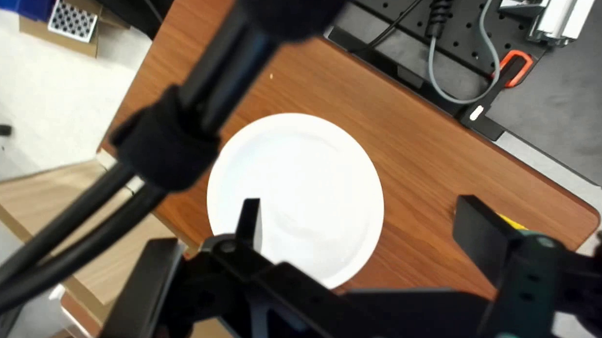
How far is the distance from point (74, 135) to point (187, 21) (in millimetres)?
1609

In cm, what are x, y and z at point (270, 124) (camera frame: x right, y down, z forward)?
(-3.5, -5.1, 41.0)

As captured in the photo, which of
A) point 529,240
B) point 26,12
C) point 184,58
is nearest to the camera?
point 529,240

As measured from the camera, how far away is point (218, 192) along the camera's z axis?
433 mm

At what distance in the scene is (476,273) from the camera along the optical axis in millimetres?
428

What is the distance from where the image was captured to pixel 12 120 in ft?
6.332

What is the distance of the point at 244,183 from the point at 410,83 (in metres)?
0.264

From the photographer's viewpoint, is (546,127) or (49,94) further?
(49,94)

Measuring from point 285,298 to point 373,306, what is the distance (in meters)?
0.022

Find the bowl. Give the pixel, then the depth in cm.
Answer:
[308,187], 47.5 cm

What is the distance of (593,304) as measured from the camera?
113 mm

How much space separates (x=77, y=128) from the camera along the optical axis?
70.96 inches

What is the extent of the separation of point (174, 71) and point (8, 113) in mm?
1974

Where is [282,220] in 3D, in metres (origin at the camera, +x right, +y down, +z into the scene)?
(-0.026, 0.071, 0.487)

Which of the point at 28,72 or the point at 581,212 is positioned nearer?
the point at 581,212

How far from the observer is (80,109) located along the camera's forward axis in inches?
70.24

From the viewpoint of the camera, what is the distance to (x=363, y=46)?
1.651 feet

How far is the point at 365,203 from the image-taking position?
41.0 centimetres
